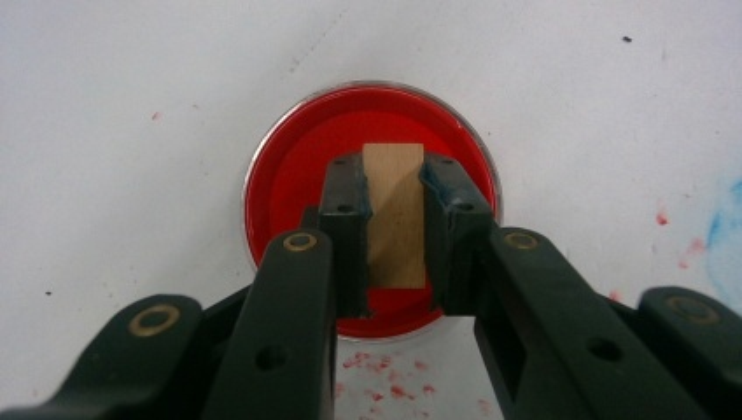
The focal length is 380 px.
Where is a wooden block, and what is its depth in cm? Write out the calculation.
Location: (392, 161)
Endpoints: (392, 143), (394, 287)
Span in pixels = sqrt((394 - 392)^2 + (287 - 143)^2) = 144 px
Real span ≈ 3.8 cm
Depth = focal length * real span / span in pixels = 380 * 3.8 / 144 = 10.0 cm
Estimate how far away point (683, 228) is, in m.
0.12
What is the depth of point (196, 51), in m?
0.14
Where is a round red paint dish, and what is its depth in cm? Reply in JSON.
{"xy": [361, 112], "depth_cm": 11.9}
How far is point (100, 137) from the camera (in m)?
0.14
